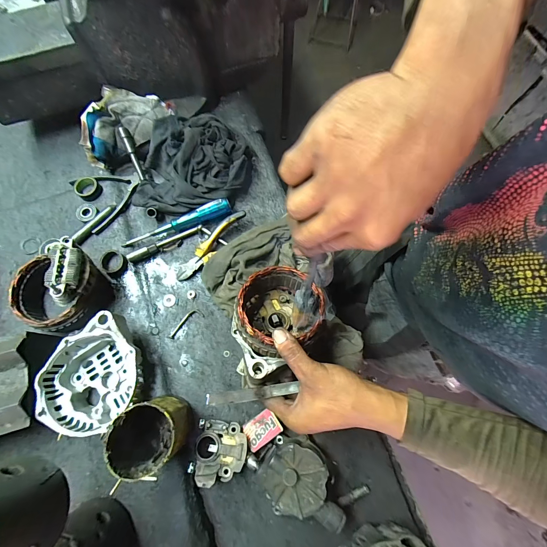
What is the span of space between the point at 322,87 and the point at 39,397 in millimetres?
2063

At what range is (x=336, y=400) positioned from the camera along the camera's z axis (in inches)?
11.37

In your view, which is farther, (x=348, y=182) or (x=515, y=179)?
(x=515, y=179)

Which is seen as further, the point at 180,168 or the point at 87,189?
the point at 87,189

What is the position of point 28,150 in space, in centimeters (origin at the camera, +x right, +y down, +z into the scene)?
(-49.0, -24.5, 56.2)

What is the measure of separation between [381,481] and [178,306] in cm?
40.6

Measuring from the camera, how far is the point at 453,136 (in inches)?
5.96

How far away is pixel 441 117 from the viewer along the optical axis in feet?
0.49

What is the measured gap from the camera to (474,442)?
0.27 m

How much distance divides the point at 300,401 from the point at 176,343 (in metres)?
0.23

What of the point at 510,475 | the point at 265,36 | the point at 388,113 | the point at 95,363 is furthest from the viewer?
the point at 265,36

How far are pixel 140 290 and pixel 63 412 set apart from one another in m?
0.19

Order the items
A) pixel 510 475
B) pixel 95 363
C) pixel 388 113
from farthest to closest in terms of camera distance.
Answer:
pixel 95 363 → pixel 510 475 → pixel 388 113

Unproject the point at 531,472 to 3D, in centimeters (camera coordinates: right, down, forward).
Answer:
(22.6, 17.4, 24.7)

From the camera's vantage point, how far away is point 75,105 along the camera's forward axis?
1.707 feet

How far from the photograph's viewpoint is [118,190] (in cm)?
53.2

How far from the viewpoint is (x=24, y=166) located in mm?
549

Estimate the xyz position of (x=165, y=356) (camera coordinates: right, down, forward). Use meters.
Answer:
(-0.170, 0.130, 0.443)

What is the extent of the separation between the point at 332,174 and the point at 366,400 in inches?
9.14

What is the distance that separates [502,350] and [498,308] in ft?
0.11

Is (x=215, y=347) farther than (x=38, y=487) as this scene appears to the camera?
Yes

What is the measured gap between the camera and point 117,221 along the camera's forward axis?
0.51 meters

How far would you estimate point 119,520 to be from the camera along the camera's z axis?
0.36 meters
